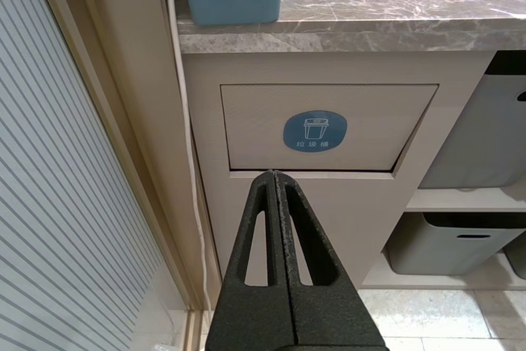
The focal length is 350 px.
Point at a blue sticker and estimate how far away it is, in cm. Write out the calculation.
Position in the image: (315, 128)
Edges: (284, 131), (346, 131)
Apparent size = 346 - 284 = 62 px
Actual size ≈ 10.1 cm
Distance from the camera = focal length * actual size / apparent size = 350 * 10.1 / 62 = 57.0 cm
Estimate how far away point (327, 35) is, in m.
0.387
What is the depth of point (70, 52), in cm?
34.1
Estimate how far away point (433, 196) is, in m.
0.753
